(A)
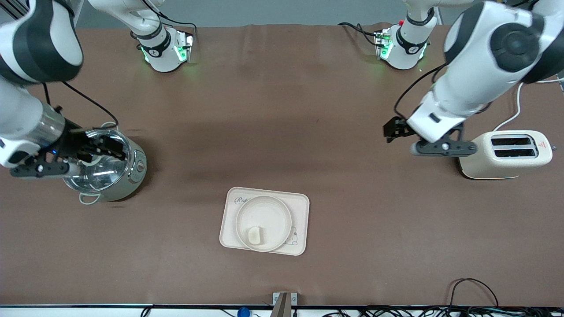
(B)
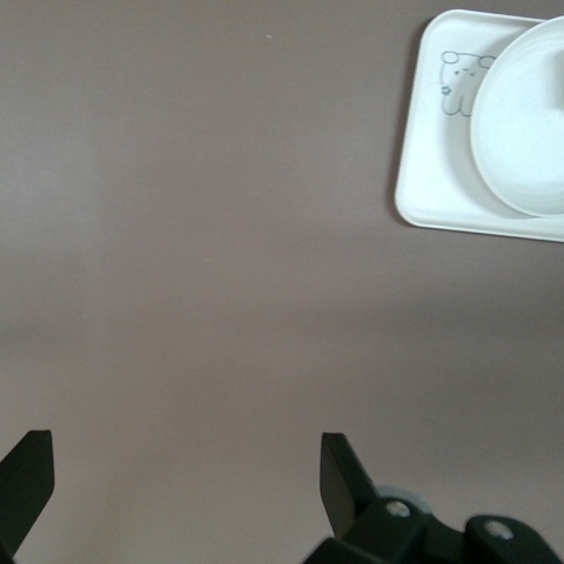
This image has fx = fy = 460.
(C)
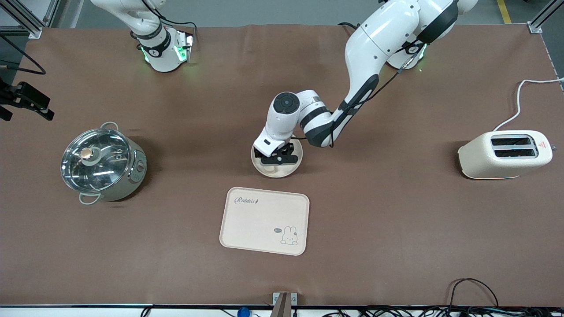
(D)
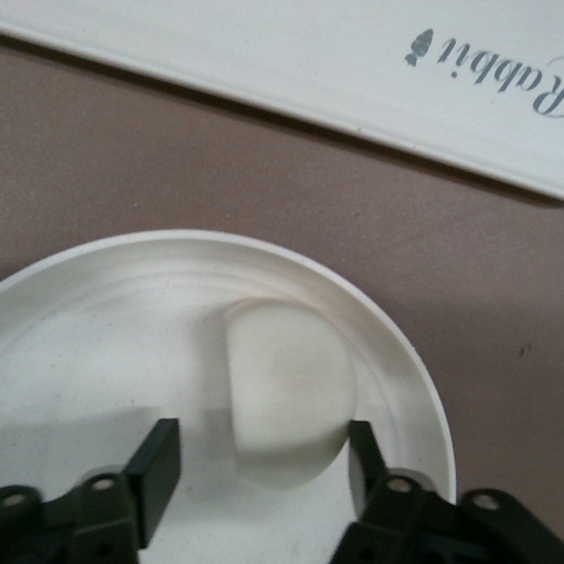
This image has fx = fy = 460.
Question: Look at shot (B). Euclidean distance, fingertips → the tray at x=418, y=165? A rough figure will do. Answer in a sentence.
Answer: Measured at the fingertips, my distance to the tray at x=418, y=165 is 45 cm.

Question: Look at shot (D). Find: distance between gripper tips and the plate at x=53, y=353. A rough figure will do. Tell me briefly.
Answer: Distance from the fingertips to the plate at x=53, y=353: 8 cm.

